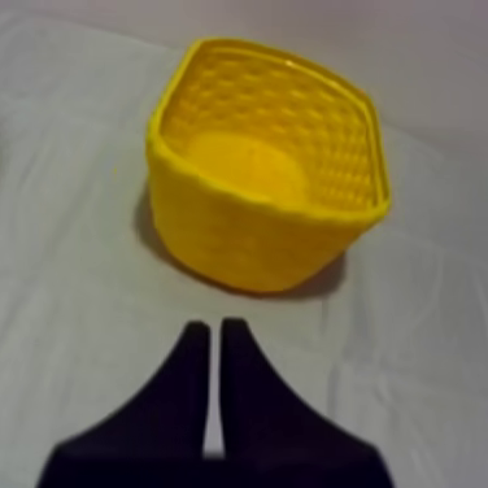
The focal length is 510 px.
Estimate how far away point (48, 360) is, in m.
0.314
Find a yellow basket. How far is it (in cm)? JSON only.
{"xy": [255, 207], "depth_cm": 30.8}
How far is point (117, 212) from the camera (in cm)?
41.1
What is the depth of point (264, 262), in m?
0.358
